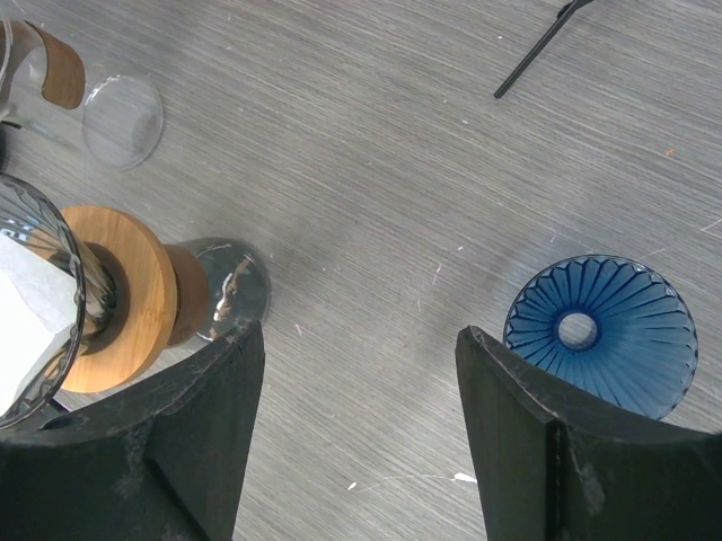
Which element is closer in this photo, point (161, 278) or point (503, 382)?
point (503, 382)

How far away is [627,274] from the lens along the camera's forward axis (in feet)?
0.835

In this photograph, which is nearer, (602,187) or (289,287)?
(602,187)

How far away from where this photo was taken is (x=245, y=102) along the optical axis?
1.305 feet

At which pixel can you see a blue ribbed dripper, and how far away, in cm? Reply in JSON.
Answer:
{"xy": [601, 333], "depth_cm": 31.5}

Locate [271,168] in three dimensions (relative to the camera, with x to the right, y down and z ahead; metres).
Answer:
(-0.071, -0.081, 0.390)

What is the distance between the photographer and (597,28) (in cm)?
33.1

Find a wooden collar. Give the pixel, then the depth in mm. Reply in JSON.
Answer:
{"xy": [128, 299], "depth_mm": 254}

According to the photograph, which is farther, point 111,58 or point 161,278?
point 111,58

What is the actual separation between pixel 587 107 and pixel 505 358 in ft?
0.933

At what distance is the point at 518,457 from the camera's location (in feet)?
0.291

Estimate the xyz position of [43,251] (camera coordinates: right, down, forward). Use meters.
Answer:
(-0.125, -0.007, 0.193)

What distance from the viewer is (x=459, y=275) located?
1.147 ft

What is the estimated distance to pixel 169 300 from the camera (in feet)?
0.832

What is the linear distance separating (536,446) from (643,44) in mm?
343

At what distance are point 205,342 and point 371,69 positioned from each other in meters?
0.253

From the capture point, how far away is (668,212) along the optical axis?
0.316 metres

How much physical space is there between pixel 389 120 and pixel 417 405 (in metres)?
0.212

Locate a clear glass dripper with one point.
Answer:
[43,225]

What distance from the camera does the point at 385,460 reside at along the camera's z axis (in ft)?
1.177
